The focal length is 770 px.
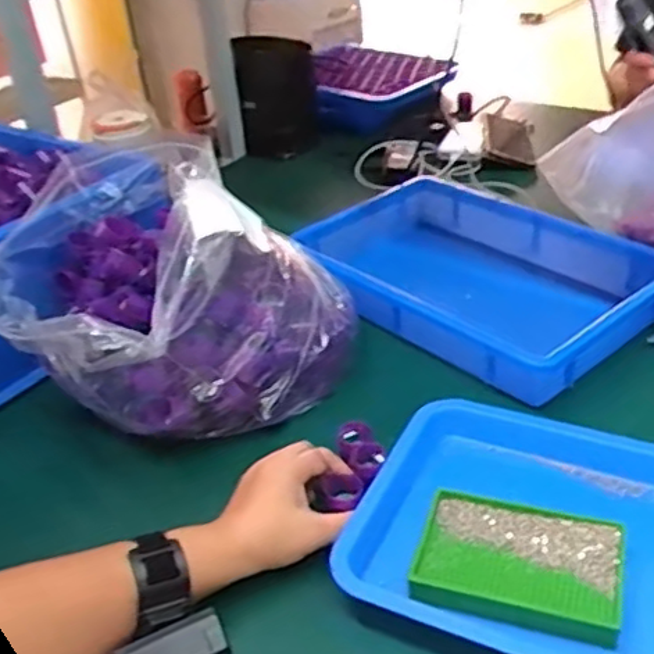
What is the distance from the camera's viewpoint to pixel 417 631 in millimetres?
515

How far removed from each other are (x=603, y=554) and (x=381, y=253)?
1.684 ft

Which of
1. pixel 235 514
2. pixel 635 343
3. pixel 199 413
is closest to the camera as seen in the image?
pixel 235 514

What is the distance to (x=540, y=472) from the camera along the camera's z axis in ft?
2.082

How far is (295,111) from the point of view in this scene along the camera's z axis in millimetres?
1279

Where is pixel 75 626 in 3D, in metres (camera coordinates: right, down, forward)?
(-0.160, 0.191, 0.486)

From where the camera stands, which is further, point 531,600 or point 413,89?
point 413,89

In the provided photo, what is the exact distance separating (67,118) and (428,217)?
1.477 m

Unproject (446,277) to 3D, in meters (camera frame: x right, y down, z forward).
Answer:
(0.146, -0.061, 0.941)

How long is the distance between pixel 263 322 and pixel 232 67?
28.09 inches

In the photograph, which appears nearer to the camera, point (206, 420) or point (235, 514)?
point (235, 514)

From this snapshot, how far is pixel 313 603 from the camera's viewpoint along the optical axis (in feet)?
1.773

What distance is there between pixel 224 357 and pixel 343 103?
0.760 m

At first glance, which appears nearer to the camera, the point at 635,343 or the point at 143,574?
the point at 143,574

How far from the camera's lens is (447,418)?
0.665 m

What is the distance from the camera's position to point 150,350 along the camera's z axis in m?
0.590

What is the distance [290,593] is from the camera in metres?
0.545

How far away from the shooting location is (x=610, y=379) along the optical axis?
78.5 cm

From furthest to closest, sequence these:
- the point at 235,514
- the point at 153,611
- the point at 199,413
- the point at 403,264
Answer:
the point at 403,264, the point at 199,413, the point at 235,514, the point at 153,611

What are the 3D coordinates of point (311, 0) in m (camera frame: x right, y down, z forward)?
(-0.044, -0.927, 2.187)

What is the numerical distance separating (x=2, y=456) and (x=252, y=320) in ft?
0.917

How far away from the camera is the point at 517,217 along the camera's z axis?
36.22 inches

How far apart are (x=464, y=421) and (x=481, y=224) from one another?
364mm
